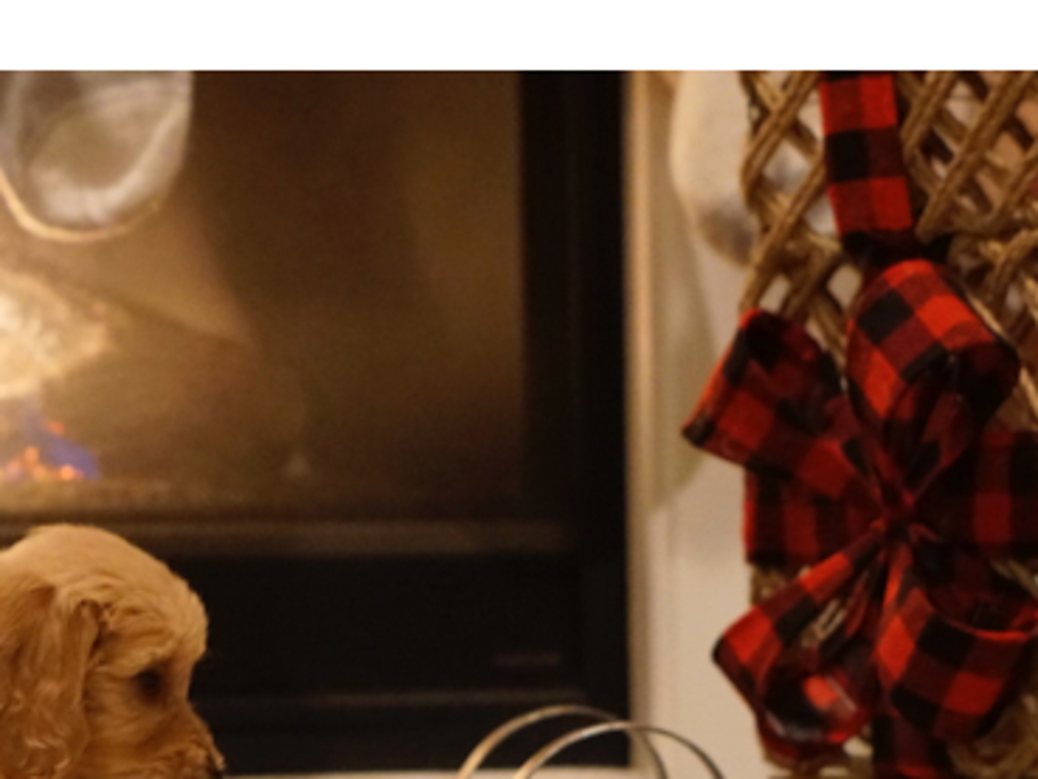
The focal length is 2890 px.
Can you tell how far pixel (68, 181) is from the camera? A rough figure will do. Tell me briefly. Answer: Close to 1.8 metres.
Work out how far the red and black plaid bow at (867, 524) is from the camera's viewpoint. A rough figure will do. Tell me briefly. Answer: The red and black plaid bow at (867, 524) sits about 1.5 metres away.
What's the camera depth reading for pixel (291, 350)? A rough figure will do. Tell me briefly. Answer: Roughly 1.8 metres.
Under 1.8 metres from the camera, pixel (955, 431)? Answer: Yes.
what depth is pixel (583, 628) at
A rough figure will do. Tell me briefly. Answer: The camera is 1.8 metres from pixel (583, 628).
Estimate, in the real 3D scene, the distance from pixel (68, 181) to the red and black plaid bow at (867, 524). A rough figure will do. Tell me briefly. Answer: My estimate is 0.6 metres.
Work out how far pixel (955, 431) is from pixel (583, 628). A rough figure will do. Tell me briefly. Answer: Straight line: 0.4 metres.
